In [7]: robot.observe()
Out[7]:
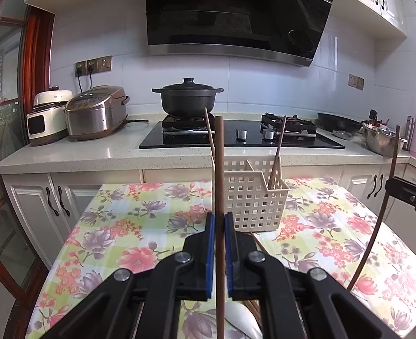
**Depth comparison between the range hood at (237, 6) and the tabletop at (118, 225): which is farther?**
The range hood

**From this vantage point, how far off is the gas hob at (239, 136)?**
Roughly 662 mm

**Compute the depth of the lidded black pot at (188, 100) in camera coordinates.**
Roughly 701 mm

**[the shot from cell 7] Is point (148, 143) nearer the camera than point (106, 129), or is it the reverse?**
Point (148, 143)

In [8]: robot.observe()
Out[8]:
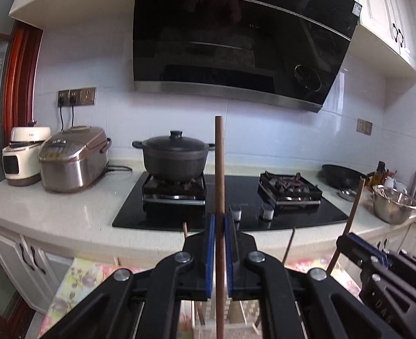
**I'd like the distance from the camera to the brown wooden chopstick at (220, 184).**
Roughly 144 mm

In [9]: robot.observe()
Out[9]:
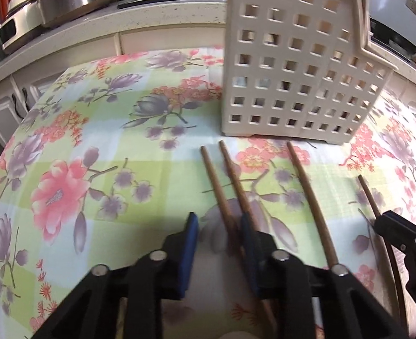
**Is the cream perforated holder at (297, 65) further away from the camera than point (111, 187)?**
No

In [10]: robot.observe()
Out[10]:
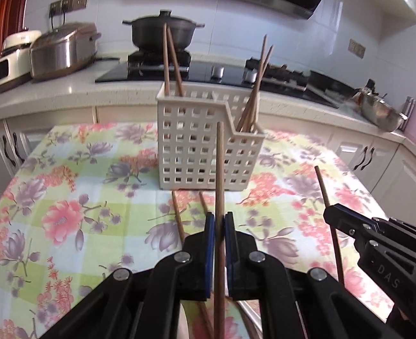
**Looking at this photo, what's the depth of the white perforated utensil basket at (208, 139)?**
Roughly 254 mm

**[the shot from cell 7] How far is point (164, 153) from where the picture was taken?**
Roughly 566 mm

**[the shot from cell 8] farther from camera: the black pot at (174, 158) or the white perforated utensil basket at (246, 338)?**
The black pot

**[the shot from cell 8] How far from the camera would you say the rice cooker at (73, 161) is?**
Roughly 568 mm

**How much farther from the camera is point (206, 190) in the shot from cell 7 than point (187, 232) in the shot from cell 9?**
468 mm

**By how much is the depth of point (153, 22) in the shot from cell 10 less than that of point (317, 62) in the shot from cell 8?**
195 mm

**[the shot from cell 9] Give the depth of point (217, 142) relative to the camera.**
Roughly 176 mm

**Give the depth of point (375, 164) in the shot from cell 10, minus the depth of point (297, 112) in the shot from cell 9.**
583 mm

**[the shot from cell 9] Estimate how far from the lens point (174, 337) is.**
Roughly 86 mm

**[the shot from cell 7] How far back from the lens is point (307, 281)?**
Roughly 59 mm

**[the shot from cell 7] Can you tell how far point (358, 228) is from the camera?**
Roughly 373 mm

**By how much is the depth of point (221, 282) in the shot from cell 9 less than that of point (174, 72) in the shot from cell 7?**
870 mm

